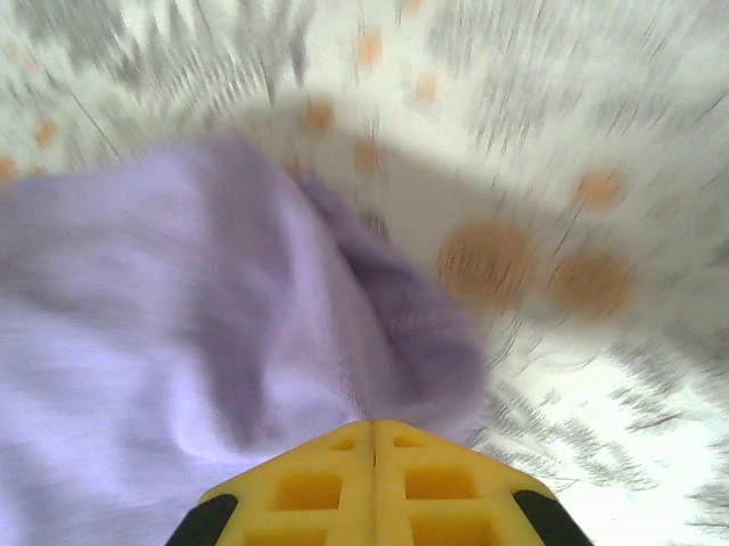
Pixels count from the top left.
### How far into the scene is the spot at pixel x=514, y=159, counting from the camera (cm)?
19.4 cm

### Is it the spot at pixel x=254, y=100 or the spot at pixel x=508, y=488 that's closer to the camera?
The spot at pixel x=508, y=488

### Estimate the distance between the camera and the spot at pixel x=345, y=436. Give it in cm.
8.3 cm

